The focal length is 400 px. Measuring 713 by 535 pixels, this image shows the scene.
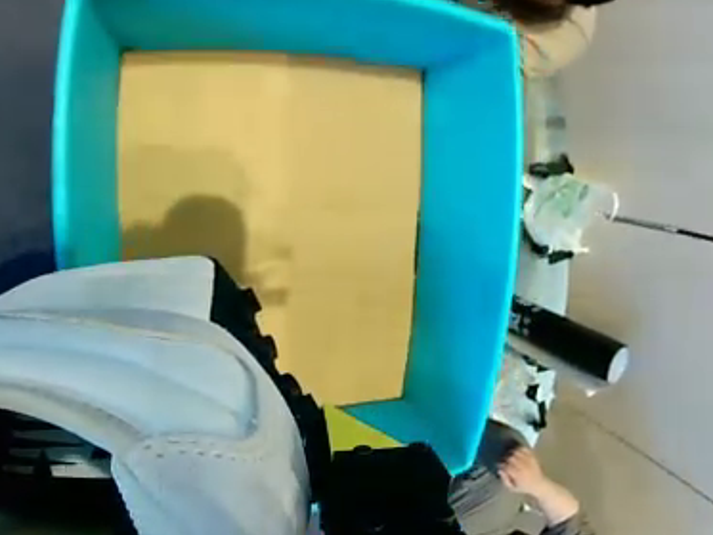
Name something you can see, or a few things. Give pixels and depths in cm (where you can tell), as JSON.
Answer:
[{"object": "shoe", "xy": [130, 419]}, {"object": "open shoebox", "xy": [90, 134], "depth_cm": 20.4}]

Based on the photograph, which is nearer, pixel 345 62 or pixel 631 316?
pixel 345 62

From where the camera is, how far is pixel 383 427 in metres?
0.39

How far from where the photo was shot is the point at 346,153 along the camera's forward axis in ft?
1.18

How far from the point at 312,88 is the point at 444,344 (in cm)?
26.4

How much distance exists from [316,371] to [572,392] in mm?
1620

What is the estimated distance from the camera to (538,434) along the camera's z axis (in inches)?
69.46

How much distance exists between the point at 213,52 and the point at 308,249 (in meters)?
0.20

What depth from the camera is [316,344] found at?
39.1 centimetres

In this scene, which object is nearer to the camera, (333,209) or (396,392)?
(333,209)

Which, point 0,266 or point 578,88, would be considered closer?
point 0,266

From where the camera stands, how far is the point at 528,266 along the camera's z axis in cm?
153.0

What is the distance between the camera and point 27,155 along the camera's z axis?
25.4 centimetres

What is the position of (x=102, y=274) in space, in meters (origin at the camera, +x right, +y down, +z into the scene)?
(-0.080, 0.002, 0.109)

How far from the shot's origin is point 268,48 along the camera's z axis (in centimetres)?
30.6

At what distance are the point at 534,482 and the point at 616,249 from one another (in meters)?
0.85

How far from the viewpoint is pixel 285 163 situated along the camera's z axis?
13.44 inches

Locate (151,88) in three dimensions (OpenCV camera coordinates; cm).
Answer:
(-16.7, -15.2, 28.2)
